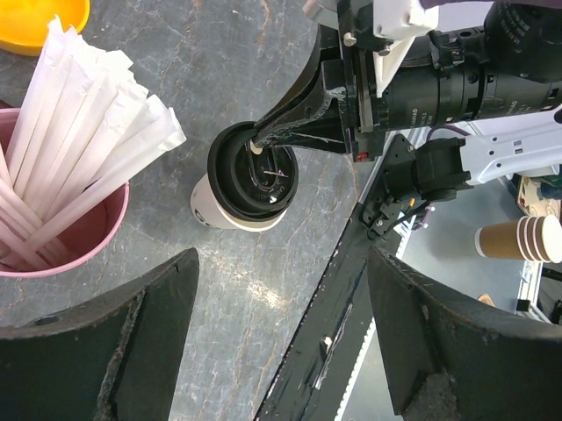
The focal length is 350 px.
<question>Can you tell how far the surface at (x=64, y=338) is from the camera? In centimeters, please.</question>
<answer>Roughly 6.1 centimeters</answer>
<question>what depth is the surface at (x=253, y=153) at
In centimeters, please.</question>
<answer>Roughly 29.1 centimeters</answer>
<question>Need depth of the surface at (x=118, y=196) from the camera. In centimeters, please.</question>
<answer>Roughly 25.0 centimeters</answer>
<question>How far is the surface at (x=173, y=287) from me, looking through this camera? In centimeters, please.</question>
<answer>Roughly 11.5 centimeters</answer>
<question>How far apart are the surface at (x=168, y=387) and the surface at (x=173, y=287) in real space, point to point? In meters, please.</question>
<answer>Roughly 0.032 meters</answer>
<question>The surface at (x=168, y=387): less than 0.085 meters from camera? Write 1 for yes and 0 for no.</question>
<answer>0</answer>
